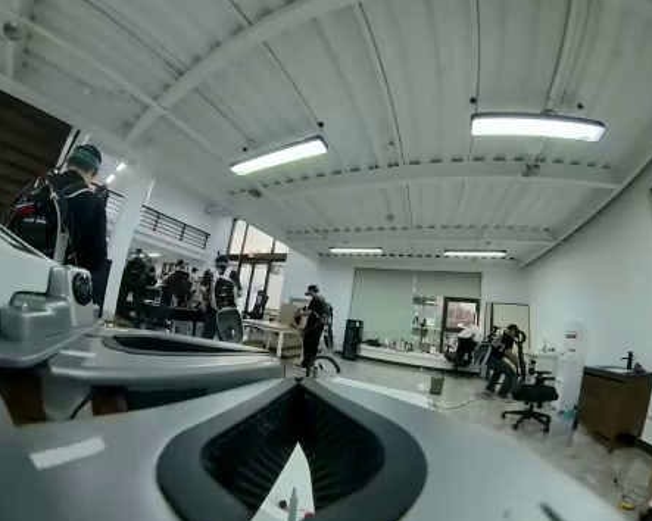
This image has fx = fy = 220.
<question>What's the depth to the spot at pixel (287, 127)? Roughly is fine. Don't use digits.</question>
<answer>seven feet</answer>
<question>Give the depth of the spot at pixel (361, 165) relative to the camera. Roughly is fine. Don't use digits.</question>
<answer>nine feet</answer>
<question>delta depth the spot at pixel (370, 206) vs the spot at pixel (502, 197)? Roughly is fine. Don't use digits.</question>
<answer>three feet</answer>
<question>For this image, determine the depth of the spot at pixel (250, 165). Roughly is fine. Don't use digits.</question>
<answer>seven feet</answer>
<question>Is the gap between the camera and the spot at pixel (440, 389) smaller than 8 feet?</question>
<answer>no</answer>
